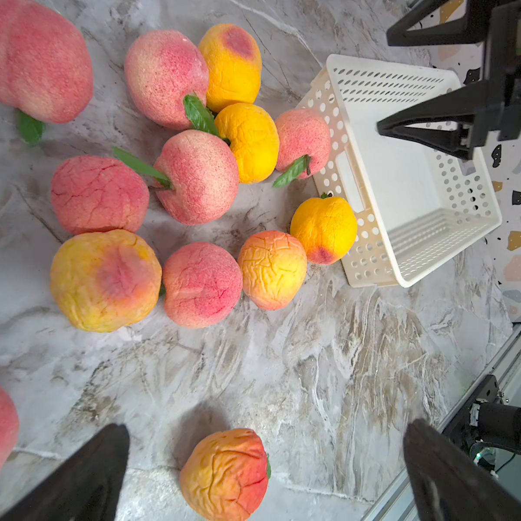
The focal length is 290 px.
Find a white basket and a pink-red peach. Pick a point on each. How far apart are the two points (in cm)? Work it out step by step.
White basket: pixel (425, 209), depth ≈ 53.3 cm
Pink-red peach: pixel (202, 275), depth ≈ 21.9 cm
Difference across the image ≈ 35.6 cm
Depth difference = 53.3 − 21.9 = 31.4 cm
Straight-line distance = √(difference across the image² + depth difference²) = √(35.6² + 31.4²) = 47.5 cm
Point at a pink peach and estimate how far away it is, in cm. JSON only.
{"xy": [168, 73], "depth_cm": 23.2}
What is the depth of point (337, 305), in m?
0.38
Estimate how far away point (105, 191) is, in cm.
20.0
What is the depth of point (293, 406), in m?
0.32
